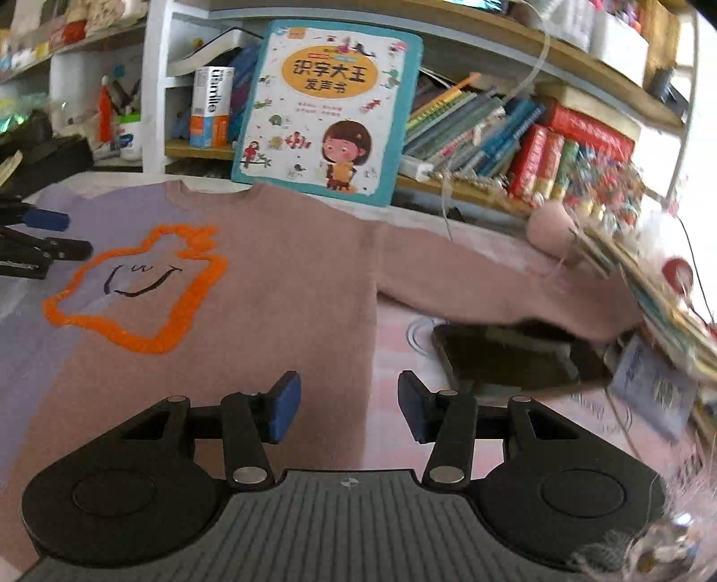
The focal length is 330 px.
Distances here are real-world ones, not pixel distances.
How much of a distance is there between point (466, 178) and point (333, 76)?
0.877 ft

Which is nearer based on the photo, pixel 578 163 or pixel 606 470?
pixel 606 470

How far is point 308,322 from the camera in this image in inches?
8.62

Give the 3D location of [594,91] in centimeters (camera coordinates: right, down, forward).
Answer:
(43.8, -36.9, 38.3)

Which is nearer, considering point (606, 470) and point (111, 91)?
point (606, 470)

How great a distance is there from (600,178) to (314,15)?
1.846 ft

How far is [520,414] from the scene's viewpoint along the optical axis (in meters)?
0.076

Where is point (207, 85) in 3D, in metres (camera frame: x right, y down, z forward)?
(-0.222, -0.338, 0.415)

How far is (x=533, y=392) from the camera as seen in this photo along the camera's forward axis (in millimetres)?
197

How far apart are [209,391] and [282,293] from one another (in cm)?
9.9

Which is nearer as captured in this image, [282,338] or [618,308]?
[282,338]

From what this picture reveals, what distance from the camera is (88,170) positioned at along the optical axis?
502 millimetres

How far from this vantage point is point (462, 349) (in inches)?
8.73

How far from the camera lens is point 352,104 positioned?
420 mm

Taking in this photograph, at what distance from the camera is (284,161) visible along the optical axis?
45.3 centimetres

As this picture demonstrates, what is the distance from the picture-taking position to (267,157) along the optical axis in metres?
0.452

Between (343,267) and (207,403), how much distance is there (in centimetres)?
16.6

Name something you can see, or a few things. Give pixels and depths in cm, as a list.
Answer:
- bookshelf (514,135): 45.9 cm
